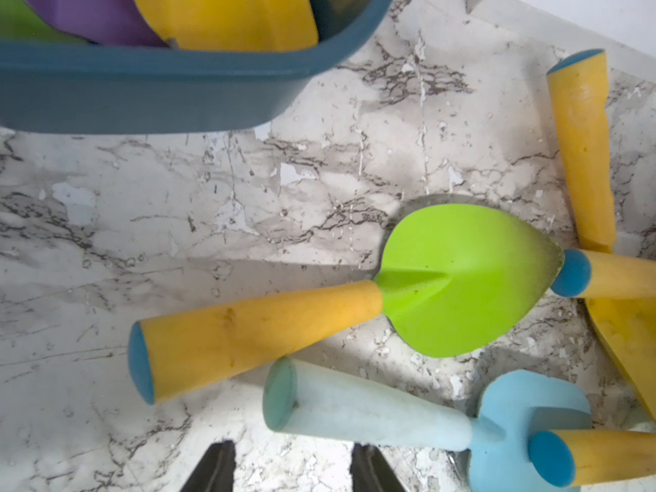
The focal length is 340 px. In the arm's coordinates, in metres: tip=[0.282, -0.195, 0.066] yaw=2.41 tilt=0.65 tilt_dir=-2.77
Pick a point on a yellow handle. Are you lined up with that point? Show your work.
Yellow handle: at (211, 343)
Spot straight below the gripper: (264, 423)
Gap right in the image ≈ -0.021 m
Gap up in the image ≈ 0.029 m
Image right, in the arm's axes = (cos(yaw), sin(yaw)) = (cos(2.41), sin(2.41)) = (-0.744, 0.668)
Image up, in the arm's axes = (-sin(yaw), cos(yaw)) = (-0.668, -0.744)
Move = gap right × image right + gap up × image up = -0.021 × (-0.744, 0.668) + 0.029 × (-0.668, -0.744) = (-0.004, -0.036) m
Goal = tip + move = (0.282, -0.195) + (-0.004, -0.036) = (0.278, -0.231) m
Distance to move = √((-0.004)² + (-0.036)²) = 0.036 m
Lined up (within 0.02 m)? 0.036 ≥ 0.02, so no
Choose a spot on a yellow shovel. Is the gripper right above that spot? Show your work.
Yellow shovel: at (655, 347)
Spot straight below the gripper: (264, 423)
Gap right in the image ≈ 0.248 m
Gap up in the image ≈ 0.016 m
Image right, in the arm's axes = (cos(yaw), sin(yaw)) = (cos(2.41), sin(2.41)) = (-0.744, 0.668)
Image up, in the arm's axes = (-sin(yaw), cos(yaw)) = (-0.668, -0.744)
Move = gap right × image right + gap up × image up = 0.248 × (-0.744, 0.668) + 0.016 × (-0.668, -0.744) = (-0.195, 0.154) m
Goal = tip + move = (0.282, -0.195) + (-0.195, 0.154) = (0.087, -0.041) m
Distance to move = √((-0.195)² + 0.154²) = 0.248 m
Lined up (within 0.02 m)? 0.248 ≥ 0.02, so no
